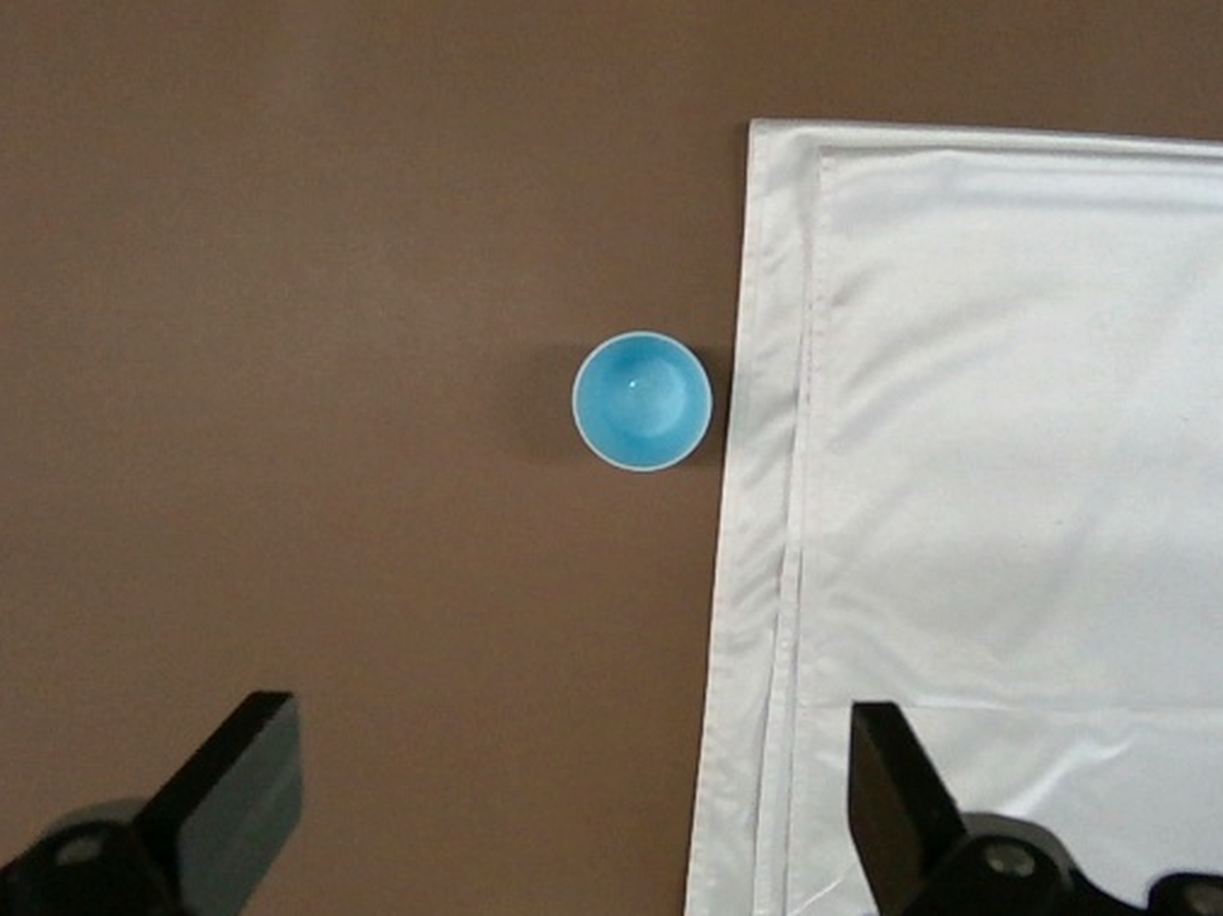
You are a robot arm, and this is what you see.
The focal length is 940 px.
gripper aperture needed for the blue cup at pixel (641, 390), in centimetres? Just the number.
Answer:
8.2
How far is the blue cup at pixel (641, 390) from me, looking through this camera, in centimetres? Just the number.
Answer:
59.0
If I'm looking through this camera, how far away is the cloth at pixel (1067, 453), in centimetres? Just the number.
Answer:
58.9
